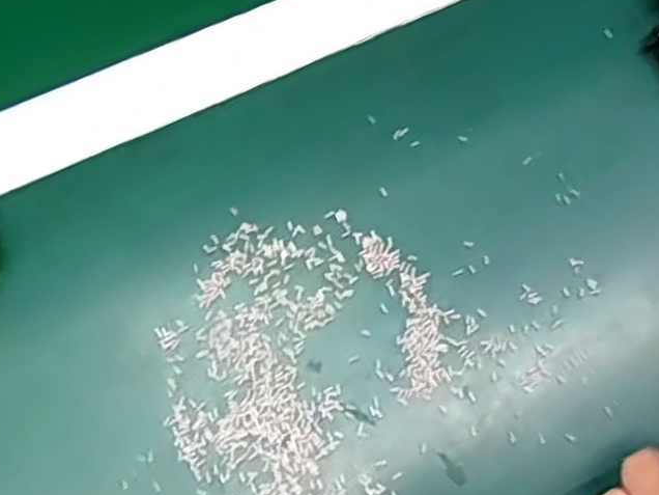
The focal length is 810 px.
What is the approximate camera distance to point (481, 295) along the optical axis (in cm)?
35.6

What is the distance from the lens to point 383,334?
35.2cm

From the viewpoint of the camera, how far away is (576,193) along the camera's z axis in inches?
14.60

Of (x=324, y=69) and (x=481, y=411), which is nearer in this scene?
(x=481, y=411)

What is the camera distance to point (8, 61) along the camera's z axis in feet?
2.501

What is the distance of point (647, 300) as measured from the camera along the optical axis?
358 mm

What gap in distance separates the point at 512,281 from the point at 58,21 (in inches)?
21.79

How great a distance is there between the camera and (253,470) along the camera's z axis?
1.101ft

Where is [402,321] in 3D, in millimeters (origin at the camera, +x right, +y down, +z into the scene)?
(32, 31, 354)

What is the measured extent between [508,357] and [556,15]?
0.178 m

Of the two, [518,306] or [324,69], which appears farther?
[324,69]

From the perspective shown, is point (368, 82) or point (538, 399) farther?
point (368, 82)

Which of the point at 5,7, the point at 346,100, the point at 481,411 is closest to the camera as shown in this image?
the point at 481,411

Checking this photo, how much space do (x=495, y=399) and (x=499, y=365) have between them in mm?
14

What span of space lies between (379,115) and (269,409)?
0.145 m

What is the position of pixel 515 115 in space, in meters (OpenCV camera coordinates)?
(0.090, -0.063, 0.384)

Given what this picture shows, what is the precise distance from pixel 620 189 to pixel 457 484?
15.2cm

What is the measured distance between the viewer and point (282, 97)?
0.386 meters

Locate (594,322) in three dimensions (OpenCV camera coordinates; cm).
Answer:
(11.6, 3.2, 35.2)

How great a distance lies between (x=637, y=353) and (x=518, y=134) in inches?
4.45

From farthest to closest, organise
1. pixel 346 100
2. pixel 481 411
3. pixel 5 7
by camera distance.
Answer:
pixel 5 7 > pixel 346 100 > pixel 481 411

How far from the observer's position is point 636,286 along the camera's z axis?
0.359 metres

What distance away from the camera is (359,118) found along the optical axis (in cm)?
38.5
